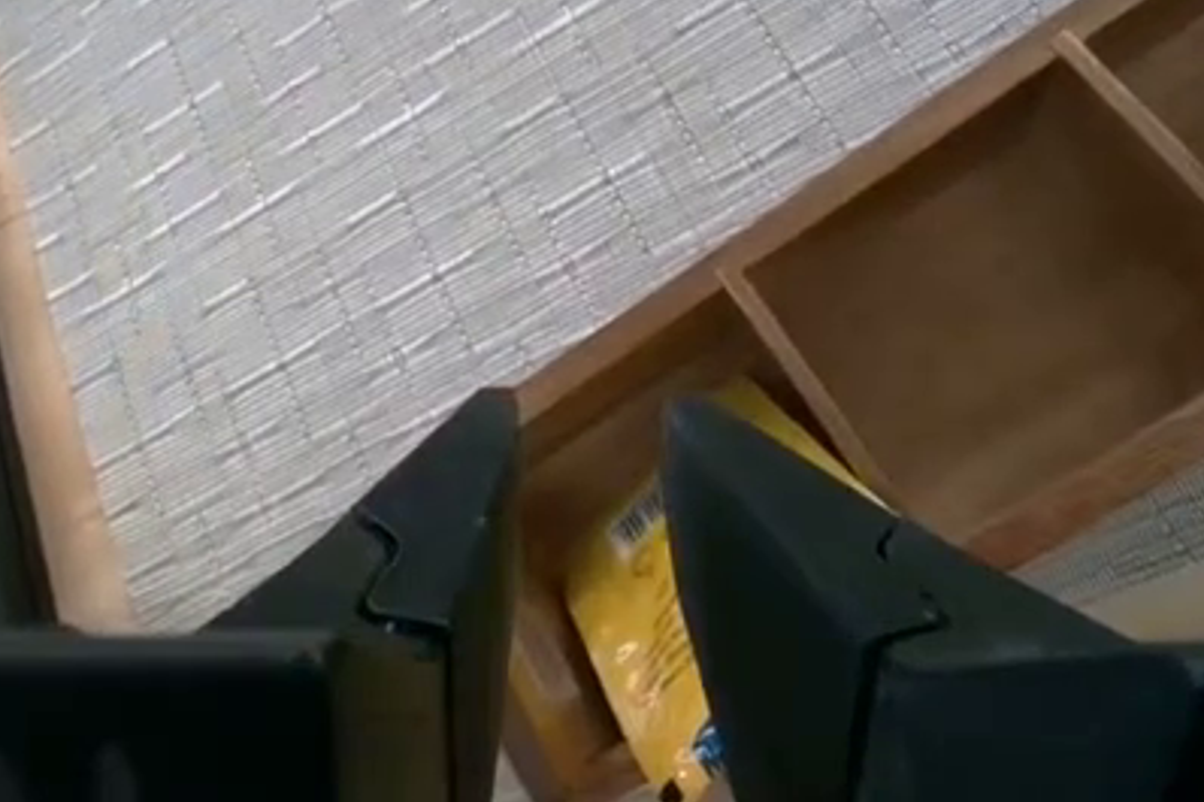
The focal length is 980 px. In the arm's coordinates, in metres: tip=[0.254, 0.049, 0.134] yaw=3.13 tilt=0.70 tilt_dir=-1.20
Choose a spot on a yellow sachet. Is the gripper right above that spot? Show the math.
Yellow sachet: pixel (645, 603)
Spot straight below the gripper: (735, 507)
Error right in the picture ≈ -0.016 m
Error up in the picture ≈ -0.020 m
Picture right, in the arm's axes = (cos(yaw), sin(yaw)) = (cos(3.13), sin(3.13)) = (-1.000, 0.012)
Picture up, in the arm's axes = (-sin(yaw), cos(yaw)) = (-0.012, -1.000)
Move = error right × picture right + error up × picture up = -0.016 × (-1.000, 0.012) + (-0.020) × (-0.012, -1.000) = (0.016, 0.020) m
Goal = tip + move = (0.254, 0.049) + (0.016, 0.020) = (0.270, 0.069) m
Length of the move = √(0.016² + 0.020²) = 0.026 m
Lined up (within 0.02 m)? 0.026 ≥ 0.02, so no
